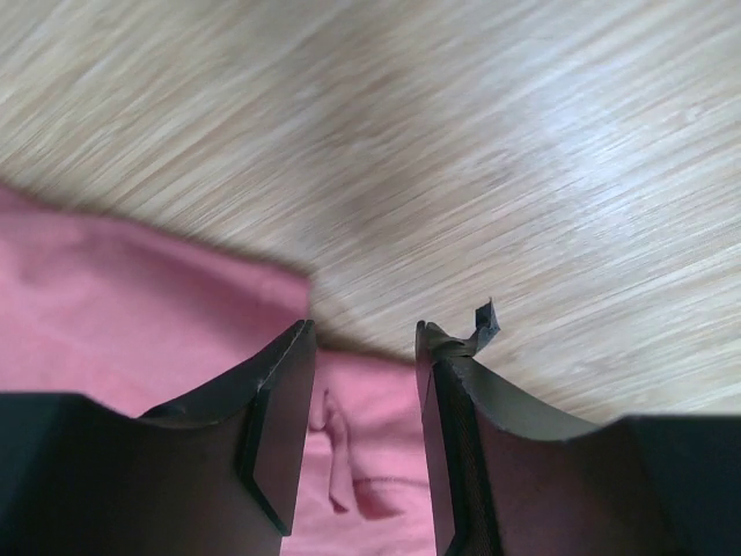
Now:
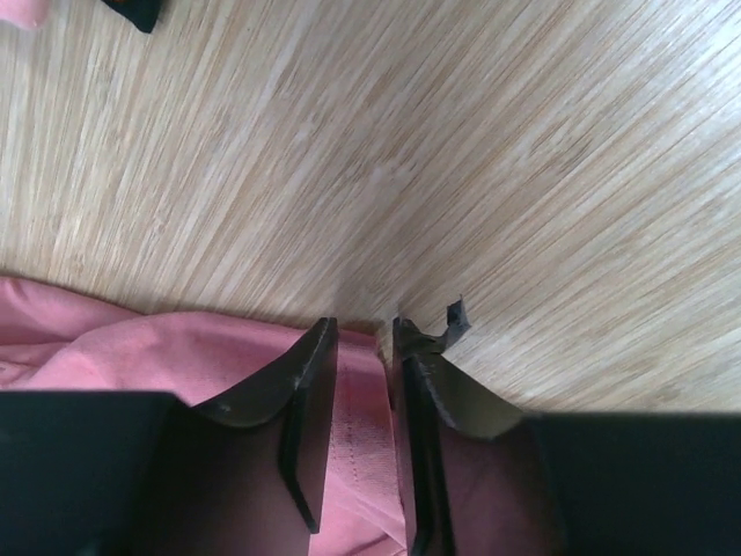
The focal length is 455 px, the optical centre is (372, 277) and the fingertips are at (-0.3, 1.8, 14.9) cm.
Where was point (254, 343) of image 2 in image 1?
[191, 261]
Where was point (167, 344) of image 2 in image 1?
[92, 245]
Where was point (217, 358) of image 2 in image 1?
[150, 270]
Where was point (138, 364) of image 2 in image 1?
[55, 259]
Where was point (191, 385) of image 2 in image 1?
[117, 291]
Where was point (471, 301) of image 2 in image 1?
[398, 264]
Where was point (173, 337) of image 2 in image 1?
[100, 240]
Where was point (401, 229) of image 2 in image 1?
[359, 196]
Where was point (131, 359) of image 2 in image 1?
[49, 250]
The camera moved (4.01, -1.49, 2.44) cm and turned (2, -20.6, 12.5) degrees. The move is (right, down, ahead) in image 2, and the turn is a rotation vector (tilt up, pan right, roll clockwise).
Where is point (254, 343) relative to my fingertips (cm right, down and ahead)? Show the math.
In image 1: (191, 261)
Lens distortion: small
With the camera's turn undone = (191, 261) rotated by (-2, 20.6, -12.5) degrees = (365, 297)
Shift in x = 365 - 254 = 111 px
Pixels from centre = 365 - 372 = -7 px
Depth = (focal length * move right - pixels from centre * move ahead) / shift = (455 * 4.01 - (-7) * 2.44) / 111 = (1824.55 - (-17.08)) / 111 = 1841.63 / 111 = 16.6 cm
Right of the camera = (x - centre x) * depth / focal length = (254 - 372) * 16.6 / 455 = -4.3 cm
Down from the camera = (y - centre y) * depth / focal length = (343 - 277) * 16.6 / 455 = 2.4 cm
From the fingertips = (right, down, depth) - fingertips = (-4.3, 2.4, 16.6) - (-0.3, 1.8, 14.9) = (-4.0, 0.6, 1.7) cm
Would closing now pinch that exact spot? maybe
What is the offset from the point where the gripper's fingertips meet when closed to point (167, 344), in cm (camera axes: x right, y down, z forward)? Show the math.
In image 1: (92, 245)
Lens distortion: small
With the camera's turn undone = (92, 245) rotated by (-2, 20.6, -12.5) degrees = (284, 301)
Shift in x = 284 - 167 = 117 px
Pixels from centre = 284 - 372 = -88 px
Depth = (focal length * move right - pixels from centre * move ahead) / shift = (455 * 4.01 - (-88) * 2.44) / 117 = (1824.55 - (-214.72)) / 117 = 2039.27 / 117 = 17.4 cm
Right of the camera = (x - centre x) * depth / focal length = (167 - 372) * 17.4 / 455 = -7.8 cm
Down from the camera = (y - centre y) * depth / focal length = (344 - 277) * 17.4 / 455 = 2.6 cm
From the fingertips = (right, down, depth) - fingertips = (-7.8, 2.6, 17.4) - (-0.3, 1.8, 14.9) = (-7.5, 0.8, 2.5) cm
Would closing now pinch that exact spot? no
